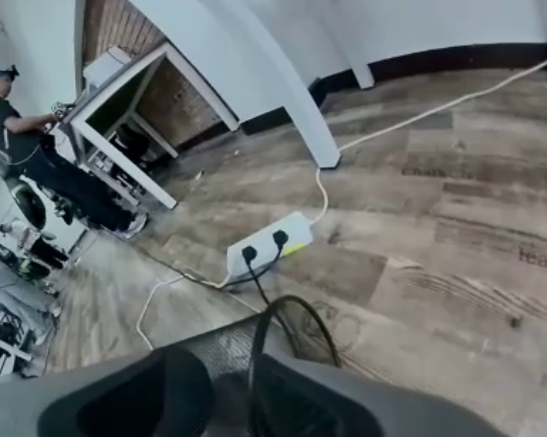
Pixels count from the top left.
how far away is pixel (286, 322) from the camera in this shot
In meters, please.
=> 0.396 m
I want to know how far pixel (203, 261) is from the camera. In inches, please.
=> 26.2 in
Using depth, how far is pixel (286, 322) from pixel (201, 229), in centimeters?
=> 56.1 cm
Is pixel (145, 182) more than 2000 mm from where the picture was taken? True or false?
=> False
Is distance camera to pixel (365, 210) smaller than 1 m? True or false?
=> True
